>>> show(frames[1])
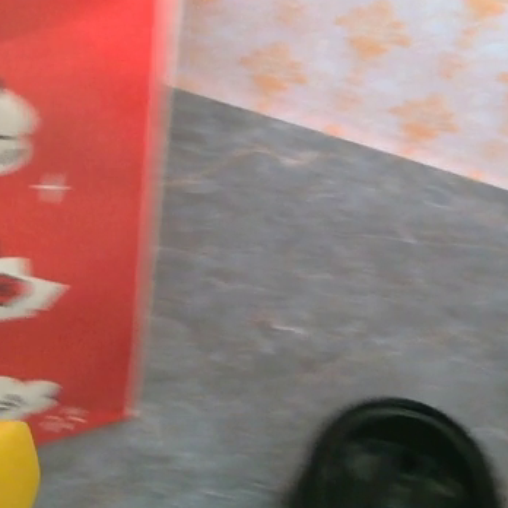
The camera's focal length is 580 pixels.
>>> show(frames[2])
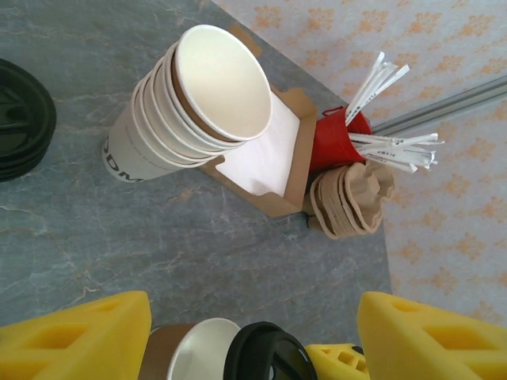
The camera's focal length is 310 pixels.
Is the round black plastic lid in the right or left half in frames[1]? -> right
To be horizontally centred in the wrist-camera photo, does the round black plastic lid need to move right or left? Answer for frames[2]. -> right
